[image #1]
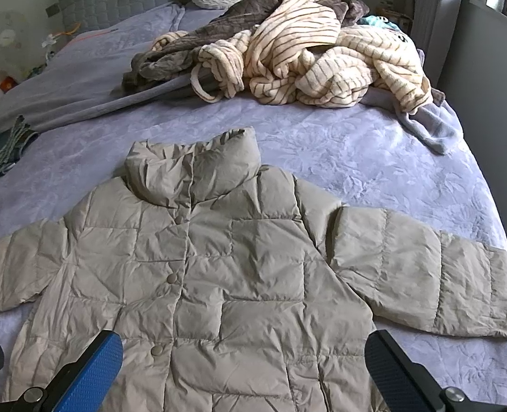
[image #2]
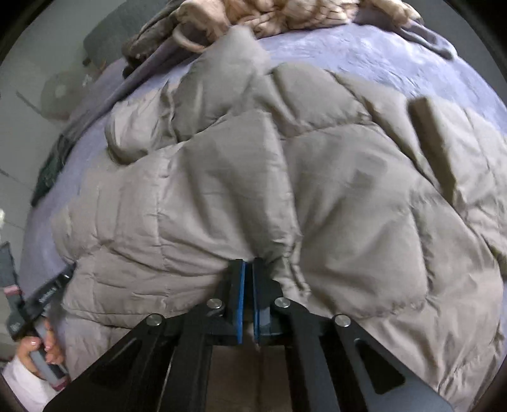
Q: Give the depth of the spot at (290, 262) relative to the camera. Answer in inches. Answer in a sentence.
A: From where the picture was taken, the spot at (290, 262) is about 3.9 inches away.
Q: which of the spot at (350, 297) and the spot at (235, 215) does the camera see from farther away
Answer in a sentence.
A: Given the spot at (350, 297) and the spot at (235, 215), the farther one from the lens is the spot at (235, 215).
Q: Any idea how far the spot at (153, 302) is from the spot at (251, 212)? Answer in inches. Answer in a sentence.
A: The estimated distance from the spot at (251, 212) to the spot at (153, 302) is 3.6 inches.
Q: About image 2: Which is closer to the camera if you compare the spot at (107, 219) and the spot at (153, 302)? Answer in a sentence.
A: The nearer to the camera, of the spot at (107, 219) and the spot at (153, 302), is the spot at (153, 302).
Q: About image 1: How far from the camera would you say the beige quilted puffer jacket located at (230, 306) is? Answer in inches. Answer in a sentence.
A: The distance between the lens and the beige quilted puffer jacket located at (230, 306) is 12.5 inches.
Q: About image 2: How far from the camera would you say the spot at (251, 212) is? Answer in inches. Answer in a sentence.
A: Seen from the camera, the spot at (251, 212) lies at a depth of 4.2 inches.
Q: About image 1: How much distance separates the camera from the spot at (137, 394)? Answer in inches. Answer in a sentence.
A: The camera is separated from the spot at (137, 394) by 9.2 inches.
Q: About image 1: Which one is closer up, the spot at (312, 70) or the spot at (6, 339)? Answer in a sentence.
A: Between the spot at (312, 70) and the spot at (6, 339), the one more in the foreground is the spot at (6, 339).
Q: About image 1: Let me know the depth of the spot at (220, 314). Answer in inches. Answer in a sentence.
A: The estimated depth of the spot at (220, 314) from the camera is 12.4 inches.
